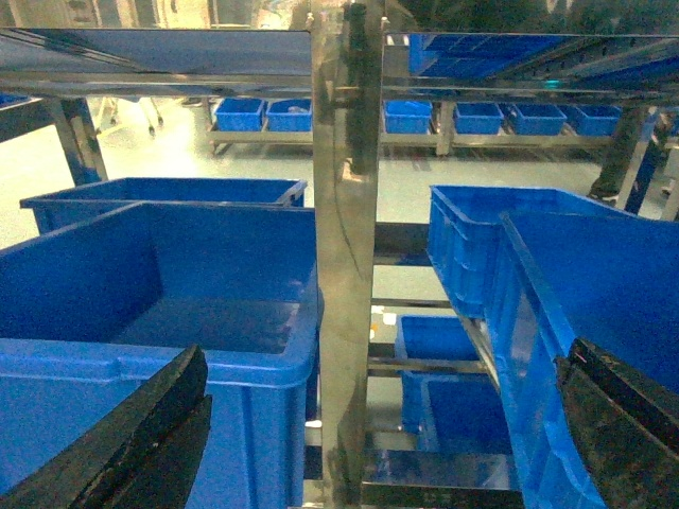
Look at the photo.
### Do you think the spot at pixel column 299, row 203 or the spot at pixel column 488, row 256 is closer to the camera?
the spot at pixel column 488, row 256

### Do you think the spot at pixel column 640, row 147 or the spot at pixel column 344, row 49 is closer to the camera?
the spot at pixel column 344, row 49

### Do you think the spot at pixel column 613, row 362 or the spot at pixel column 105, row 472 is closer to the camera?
the spot at pixel column 105, row 472

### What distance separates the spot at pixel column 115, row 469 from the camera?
~7.0 cm

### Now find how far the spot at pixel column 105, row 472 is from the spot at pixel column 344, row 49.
~20.5 cm

